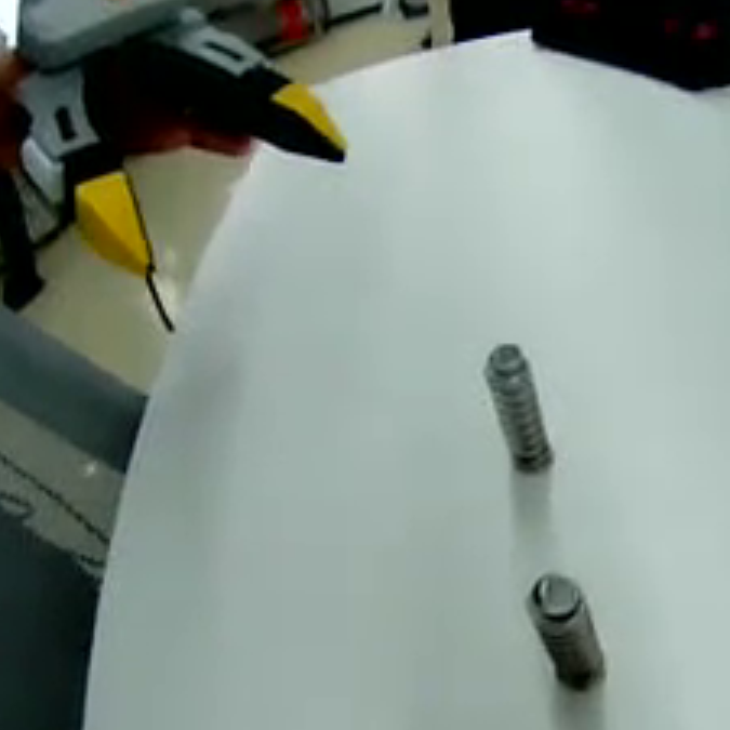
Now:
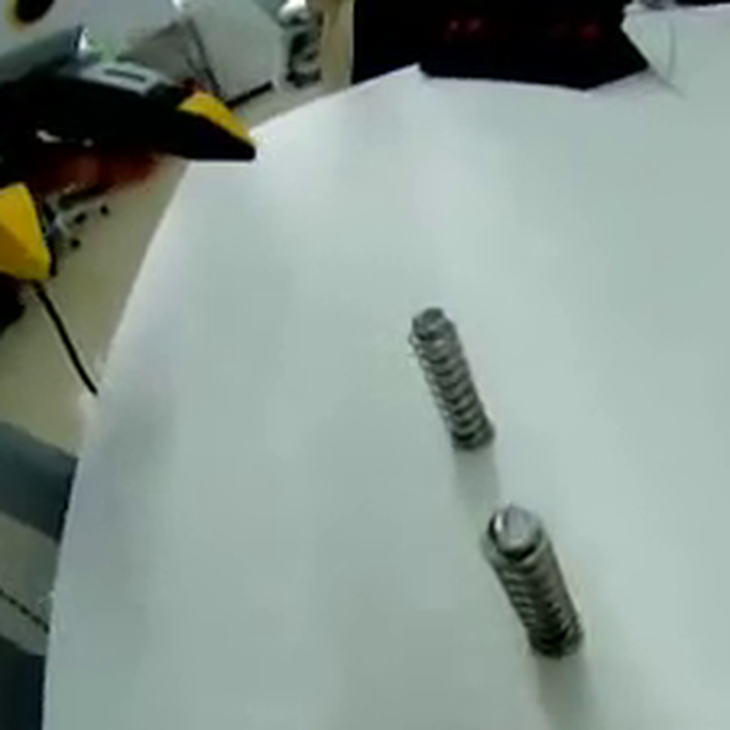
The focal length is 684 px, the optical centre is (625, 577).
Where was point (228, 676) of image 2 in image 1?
[277, 652]
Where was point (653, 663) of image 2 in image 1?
[666, 712]
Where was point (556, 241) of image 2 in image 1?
[641, 263]
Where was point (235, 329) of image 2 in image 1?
[316, 297]
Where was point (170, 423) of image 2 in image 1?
[243, 385]
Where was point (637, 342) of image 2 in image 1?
[704, 388]
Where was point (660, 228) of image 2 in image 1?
out of view
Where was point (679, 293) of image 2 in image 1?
out of view
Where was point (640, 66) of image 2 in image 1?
out of view
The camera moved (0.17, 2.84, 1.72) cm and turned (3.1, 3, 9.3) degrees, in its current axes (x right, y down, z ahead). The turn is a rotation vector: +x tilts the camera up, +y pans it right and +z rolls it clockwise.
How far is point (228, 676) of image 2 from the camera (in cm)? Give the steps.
Same point in image 1: (277, 652)
Lens distortion: too large to triangulate
Estimated depth ~ 20.6 cm
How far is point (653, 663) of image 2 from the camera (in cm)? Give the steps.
Same point in image 1: (666, 712)
Lens distortion: small
Corrected for the turn = (666, 712) rotated by (-3.1, -3, -9.3) degrees = (655, 745)
Shift in y = 745 - 663 = 82 px
Pixels from centre = 745 - 577 = 168 px
Depth = (focal length * move down - pixels from centre * move ahead) / shift = (684 * 2.84 - 168 * 1.72) / 82 = (1942.56 - 288.96) / 82 = 1653.6 / 82 = 20.2 cm
